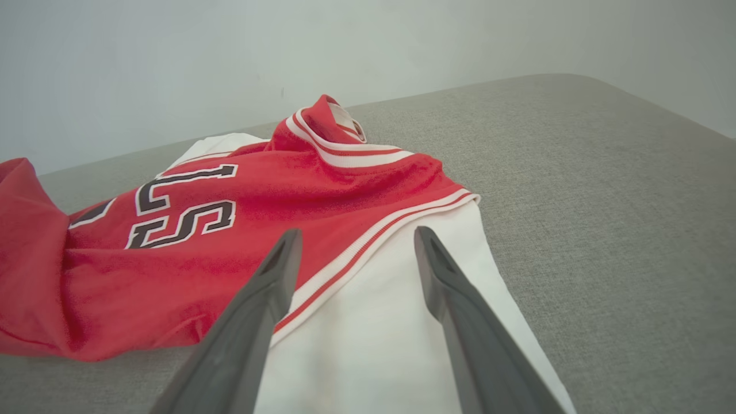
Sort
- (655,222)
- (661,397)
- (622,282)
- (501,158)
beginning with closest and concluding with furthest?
(661,397)
(622,282)
(655,222)
(501,158)

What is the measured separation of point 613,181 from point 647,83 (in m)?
0.561

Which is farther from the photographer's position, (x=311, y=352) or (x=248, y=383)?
(x=311, y=352)

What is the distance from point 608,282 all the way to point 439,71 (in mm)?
483

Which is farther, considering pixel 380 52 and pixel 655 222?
pixel 380 52

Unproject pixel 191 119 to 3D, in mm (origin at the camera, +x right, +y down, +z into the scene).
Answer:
(-348, -216, 541)

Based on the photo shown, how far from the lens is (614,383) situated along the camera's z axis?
112mm

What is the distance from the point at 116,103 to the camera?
1.677 feet

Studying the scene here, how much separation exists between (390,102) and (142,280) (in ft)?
1.084

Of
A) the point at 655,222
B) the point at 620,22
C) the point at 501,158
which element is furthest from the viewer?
the point at 620,22

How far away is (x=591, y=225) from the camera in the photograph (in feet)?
0.544

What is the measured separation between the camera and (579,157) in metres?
0.214

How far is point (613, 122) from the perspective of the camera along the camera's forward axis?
25.0 cm

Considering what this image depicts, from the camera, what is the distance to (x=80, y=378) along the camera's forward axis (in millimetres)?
146

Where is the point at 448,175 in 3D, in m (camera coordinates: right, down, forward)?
(0.060, -0.042, 0.216)

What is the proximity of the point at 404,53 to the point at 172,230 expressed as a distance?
47.4 cm

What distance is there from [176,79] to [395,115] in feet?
1.442

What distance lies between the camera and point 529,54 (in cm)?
49.5

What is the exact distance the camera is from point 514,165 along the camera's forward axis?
21.4 cm

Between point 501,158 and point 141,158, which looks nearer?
point 501,158

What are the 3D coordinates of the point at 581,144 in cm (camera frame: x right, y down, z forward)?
(17.3, -7.0, 22.7)

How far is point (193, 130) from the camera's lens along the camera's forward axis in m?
0.555

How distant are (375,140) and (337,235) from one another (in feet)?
0.458
